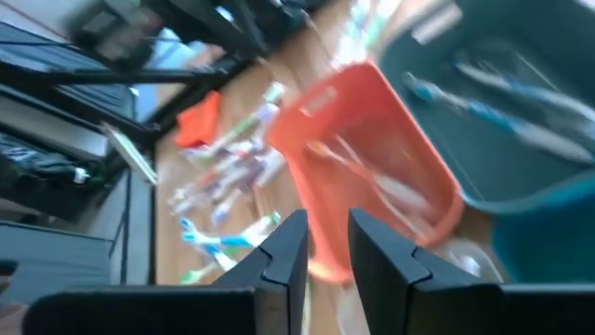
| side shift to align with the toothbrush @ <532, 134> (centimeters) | right by 19.0 |
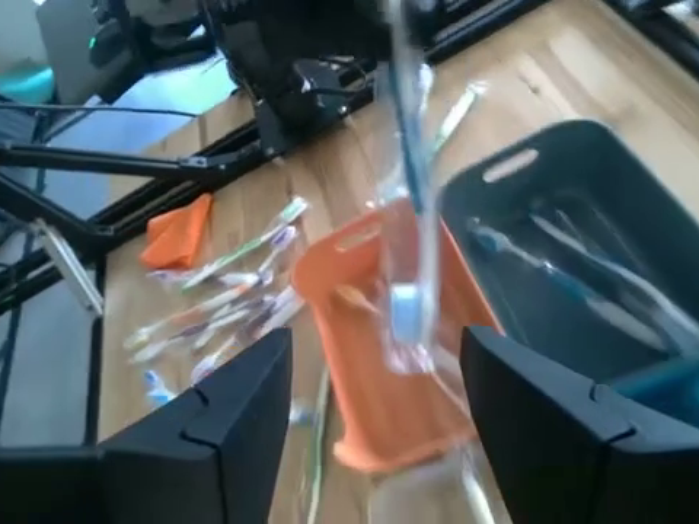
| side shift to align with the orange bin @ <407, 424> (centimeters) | right by 4.5 |
